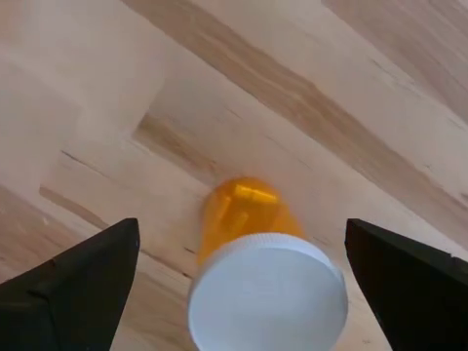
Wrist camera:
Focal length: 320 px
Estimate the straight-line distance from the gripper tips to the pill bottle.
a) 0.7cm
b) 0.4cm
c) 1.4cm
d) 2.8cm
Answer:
d
